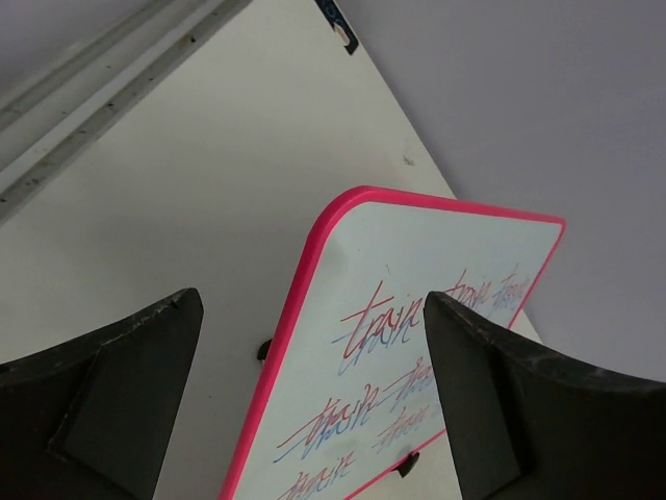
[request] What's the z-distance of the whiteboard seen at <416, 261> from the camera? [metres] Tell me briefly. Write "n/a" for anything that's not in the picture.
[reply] Its depth is about 0.227 metres.
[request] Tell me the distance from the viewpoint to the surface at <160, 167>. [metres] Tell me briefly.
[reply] Looks like 0.303 metres.
